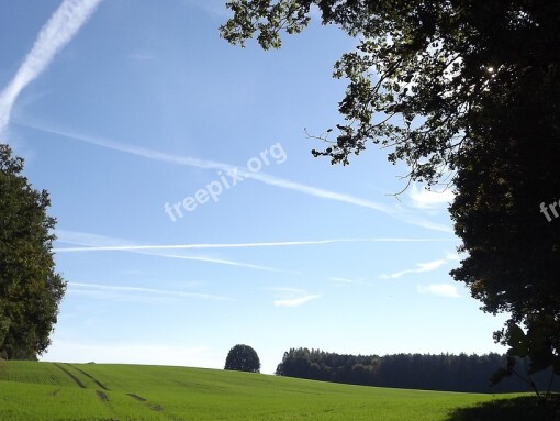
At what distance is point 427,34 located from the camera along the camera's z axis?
396 inches

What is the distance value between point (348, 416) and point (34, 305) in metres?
37.5

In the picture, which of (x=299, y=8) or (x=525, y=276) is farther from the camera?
(x=525, y=276)

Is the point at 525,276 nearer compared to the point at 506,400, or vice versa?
the point at 525,276

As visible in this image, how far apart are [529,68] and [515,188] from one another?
627 cm

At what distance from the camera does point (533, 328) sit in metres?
4.26

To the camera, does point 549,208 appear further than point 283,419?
No

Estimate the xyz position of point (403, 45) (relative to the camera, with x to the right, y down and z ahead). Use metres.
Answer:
(2.91, -3.90, 12.20)

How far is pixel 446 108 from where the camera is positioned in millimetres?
11658

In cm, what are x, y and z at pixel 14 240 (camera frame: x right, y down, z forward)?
(-2438, 273, 4515)

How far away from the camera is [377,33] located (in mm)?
12413

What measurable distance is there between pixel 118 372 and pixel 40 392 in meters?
42.8

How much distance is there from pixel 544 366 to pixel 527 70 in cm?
747

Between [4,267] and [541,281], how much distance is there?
41.6 meters

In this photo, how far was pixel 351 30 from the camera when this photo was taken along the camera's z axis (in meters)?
12.1

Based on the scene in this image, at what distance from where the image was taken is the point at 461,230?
2428 cm

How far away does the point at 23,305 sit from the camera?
47019mm

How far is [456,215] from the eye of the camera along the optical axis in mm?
22848

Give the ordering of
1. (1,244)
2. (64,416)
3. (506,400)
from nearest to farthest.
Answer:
(64,416), (506,400), (1,244)

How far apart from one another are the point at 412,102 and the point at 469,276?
1820cm

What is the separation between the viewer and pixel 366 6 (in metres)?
11.7

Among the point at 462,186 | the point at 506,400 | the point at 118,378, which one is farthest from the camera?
the point at 118,378

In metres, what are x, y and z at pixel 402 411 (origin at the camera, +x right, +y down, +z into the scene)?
(6.96, 11.49, 29.01)
